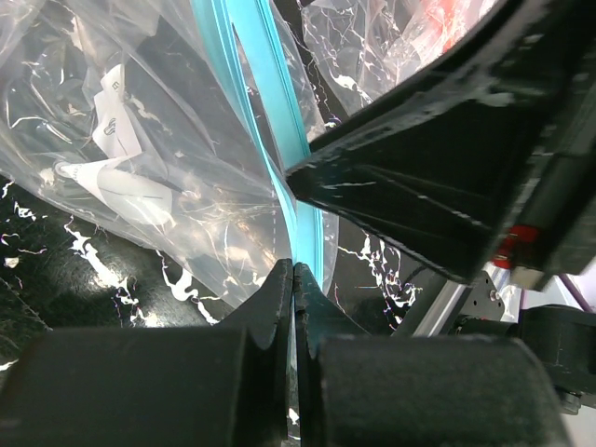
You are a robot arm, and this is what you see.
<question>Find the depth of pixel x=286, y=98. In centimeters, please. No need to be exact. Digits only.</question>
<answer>14</answer>
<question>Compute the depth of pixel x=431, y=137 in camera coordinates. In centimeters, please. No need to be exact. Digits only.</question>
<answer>11</answer>
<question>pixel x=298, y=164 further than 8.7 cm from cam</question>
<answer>Yes.</answer>
